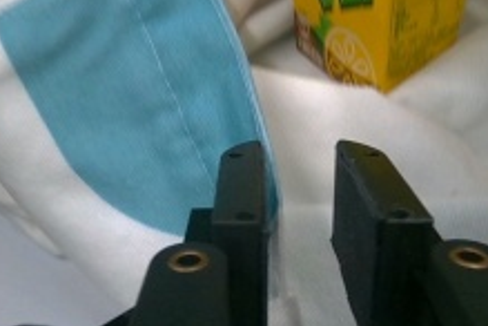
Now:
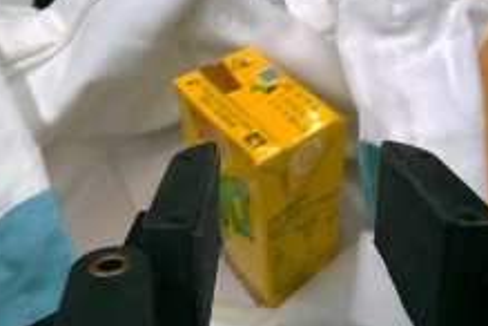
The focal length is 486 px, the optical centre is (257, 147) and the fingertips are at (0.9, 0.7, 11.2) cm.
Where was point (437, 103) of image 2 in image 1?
out of view
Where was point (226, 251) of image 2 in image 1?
[323, 49]
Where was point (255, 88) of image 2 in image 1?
out of view
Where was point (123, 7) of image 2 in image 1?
out of view
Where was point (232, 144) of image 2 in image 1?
out of view
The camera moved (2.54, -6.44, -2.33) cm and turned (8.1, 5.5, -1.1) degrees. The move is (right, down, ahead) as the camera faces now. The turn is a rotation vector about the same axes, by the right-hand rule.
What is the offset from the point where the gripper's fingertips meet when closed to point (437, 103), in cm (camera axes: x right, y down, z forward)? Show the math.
Match in image 1: out of view, so can't triangulate
Depth: about 19.3 cm
Right of the camera = (x - centre x) * depth / focal length = (437 - 257) * 19.3 / 486 = 7.1 cm
Down from the camera = (y - centre y) * depth / focal length = (103 - 147) * 19.3 / 486 = -1.7 cm
From the fingertips = (right, down, depth) - fingertips = (7.1, -1.7, 19.3) - (0.9, 0.7, 11.2) = (6.2, -2.4, 8.1) cm
Between the fingers? no
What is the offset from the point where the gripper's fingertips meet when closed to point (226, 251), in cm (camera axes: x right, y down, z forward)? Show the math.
Match in image 1: (323, 49)
Lens distortion: small
Without the rotation = (323, 49) rotated by (-8.1, -5.5, 1.1) degrees = (276, 120)
Parallax in y = 120 - 251 = -131 px
Pixels from centre = 120 - 147 = -27 px
Depth = (focal length * move down - pixels from centre * move ahead) / parallax = (486 * (-6.44) - (-27) * (-2.33)) / (-131) = (-3129.84 - 62.91) / (-131) = -3192.75 / (-131) = 24.4 cm
Right of the camera = (x - centre x) * depth / focal length = (226 - 257) * 24.4 / 486 = -1.6 cm
Down from the camera = (y - centre y) * depth / focal length = (251 - 147) * 24.4 / 486 = 5.2 cm
From the fingertips = (right, down, depth) - fingertips = (-1.6, 5.2, 24.4) - (0.9, 0.7, 11.2) = (-2.5, 4.5, 13.2) cm
Between the fingers? no
